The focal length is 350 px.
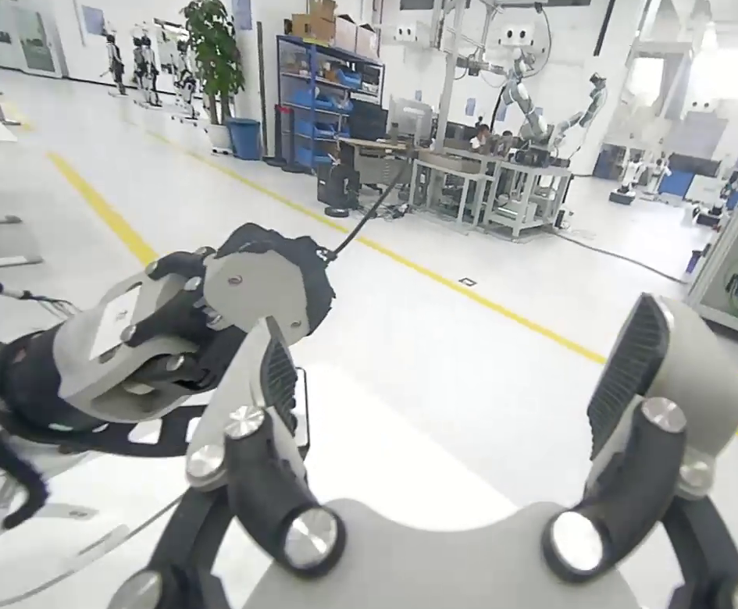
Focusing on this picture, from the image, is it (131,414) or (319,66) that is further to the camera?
(319,66)

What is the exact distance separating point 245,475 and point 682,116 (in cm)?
757.5

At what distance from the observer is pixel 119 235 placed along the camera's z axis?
2766mm

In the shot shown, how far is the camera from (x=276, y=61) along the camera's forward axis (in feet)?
15.751

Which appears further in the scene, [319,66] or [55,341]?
[319,66]

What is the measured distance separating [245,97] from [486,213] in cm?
375.4

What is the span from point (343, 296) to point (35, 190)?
2.594 m

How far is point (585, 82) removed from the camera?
15.937 feet

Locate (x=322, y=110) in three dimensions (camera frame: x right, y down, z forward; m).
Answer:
(-0.548, -2.576, 4.758)

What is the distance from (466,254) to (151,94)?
603.8 cm

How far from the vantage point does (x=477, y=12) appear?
3.993 meters

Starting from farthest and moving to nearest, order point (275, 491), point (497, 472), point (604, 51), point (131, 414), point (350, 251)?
point (604, 51) → point (350, 251) → point (497, 472) → point (131, 414) → point (275, 491)

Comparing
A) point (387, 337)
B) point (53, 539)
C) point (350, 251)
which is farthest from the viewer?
point (350, 251)

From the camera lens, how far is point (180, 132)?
6.087 metres

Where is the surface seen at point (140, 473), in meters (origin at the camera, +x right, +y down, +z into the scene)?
(-0.251, 0.194, 0.482)

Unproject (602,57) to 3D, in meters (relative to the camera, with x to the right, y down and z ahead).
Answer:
(3.674, -3.921, 4.659)

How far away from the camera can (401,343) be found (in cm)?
194.8

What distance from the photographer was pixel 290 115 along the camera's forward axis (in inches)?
194.49

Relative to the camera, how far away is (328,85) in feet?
15.515

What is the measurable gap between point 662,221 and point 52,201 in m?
7.171

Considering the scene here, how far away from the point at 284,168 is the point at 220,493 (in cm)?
557.3

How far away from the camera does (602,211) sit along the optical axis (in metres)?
4.959

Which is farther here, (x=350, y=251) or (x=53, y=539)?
(x=350, y=251)
